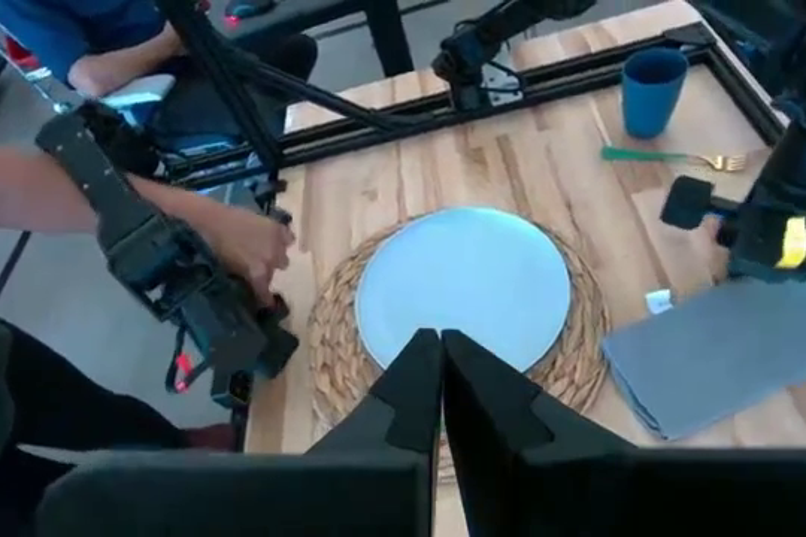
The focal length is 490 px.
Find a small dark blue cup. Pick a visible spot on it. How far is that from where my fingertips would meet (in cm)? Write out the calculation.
Where the fingertips would meet: pixel (441, 351), depth ≈ 10.9 cm
Small dark blue cup: pixel (657, 66), depth ≈ 65.0 cm
Forward = object depth - fingertip depth = 65.0 - 10.9 = 54.1 cm
Right of the fingertips ≈ 34.5 cm
Down from the fingertips ≈ -29.3 cm
Distance = √(forward² + right² + down²) = √(54.1² + 34.5² + (-29.3)²) = 70.5 cm
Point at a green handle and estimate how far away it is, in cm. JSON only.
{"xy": [614, 154], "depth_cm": 70.1}
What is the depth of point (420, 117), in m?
0.840
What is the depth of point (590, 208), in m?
0.661
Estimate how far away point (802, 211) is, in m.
0.429
